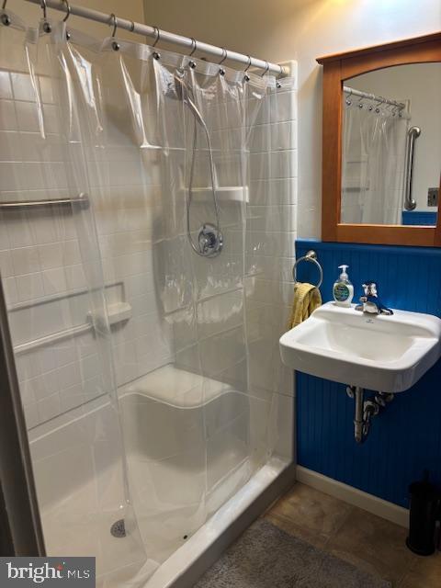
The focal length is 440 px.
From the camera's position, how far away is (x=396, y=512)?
1.92 m

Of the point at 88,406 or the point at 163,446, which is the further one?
the point at 163,446

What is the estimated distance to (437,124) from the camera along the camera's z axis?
1550 millimetres

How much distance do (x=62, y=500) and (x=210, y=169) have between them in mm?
1254

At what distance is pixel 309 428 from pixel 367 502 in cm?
40

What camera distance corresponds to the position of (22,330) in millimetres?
1432

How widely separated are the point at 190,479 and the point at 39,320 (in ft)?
2.90

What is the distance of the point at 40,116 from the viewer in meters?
1.19

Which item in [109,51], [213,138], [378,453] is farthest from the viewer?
[378,453]

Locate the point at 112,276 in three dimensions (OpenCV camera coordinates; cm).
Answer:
(-38, -6, 154)

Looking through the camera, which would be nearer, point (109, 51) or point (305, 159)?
point (109, 51)

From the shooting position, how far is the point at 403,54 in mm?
1550

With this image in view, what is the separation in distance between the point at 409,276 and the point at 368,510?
3.61ft

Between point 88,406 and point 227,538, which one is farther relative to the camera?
point 227,538

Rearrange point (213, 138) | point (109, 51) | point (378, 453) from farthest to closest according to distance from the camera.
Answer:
point (378, 453), point (213, 138), point (109, 51)

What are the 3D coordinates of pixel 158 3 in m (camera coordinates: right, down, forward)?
(-0.30, -1.43, 2.16)

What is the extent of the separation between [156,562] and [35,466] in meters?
0.58

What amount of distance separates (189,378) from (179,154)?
0.87m

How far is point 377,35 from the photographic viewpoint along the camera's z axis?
1.58 meters

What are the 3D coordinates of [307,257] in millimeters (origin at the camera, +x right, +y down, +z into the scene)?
(377, -158, 1915)

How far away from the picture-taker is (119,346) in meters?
1.61

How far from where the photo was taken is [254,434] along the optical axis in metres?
2.10

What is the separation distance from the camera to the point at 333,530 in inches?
75.1
